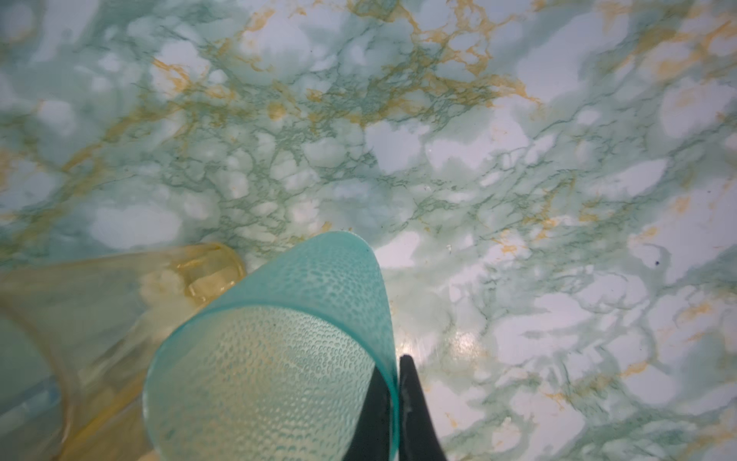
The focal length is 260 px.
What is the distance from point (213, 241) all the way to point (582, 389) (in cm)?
36.4

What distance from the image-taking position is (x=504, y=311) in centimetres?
23.5

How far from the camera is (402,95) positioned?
0.214 meters

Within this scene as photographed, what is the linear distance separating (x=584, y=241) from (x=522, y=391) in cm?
14.2

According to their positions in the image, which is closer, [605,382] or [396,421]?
[396,421]

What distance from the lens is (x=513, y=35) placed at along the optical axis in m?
0.207

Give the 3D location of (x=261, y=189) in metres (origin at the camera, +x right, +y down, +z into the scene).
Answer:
(-0.112, -0.029, 0.226)

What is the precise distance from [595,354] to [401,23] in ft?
1.050

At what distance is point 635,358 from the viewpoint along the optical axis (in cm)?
23.7

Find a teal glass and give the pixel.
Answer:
(271, 360)

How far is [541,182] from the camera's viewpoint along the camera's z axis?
0.722ft

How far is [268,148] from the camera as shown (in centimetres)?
22.2

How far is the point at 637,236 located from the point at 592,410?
15.9 centimetres

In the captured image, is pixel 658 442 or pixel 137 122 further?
pixel 658 442

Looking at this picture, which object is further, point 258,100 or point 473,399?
point 473,399

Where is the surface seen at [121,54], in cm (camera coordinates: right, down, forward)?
(-22.3, -13.2, 21.5)

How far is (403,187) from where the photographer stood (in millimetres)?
223

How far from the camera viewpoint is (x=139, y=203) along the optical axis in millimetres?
230
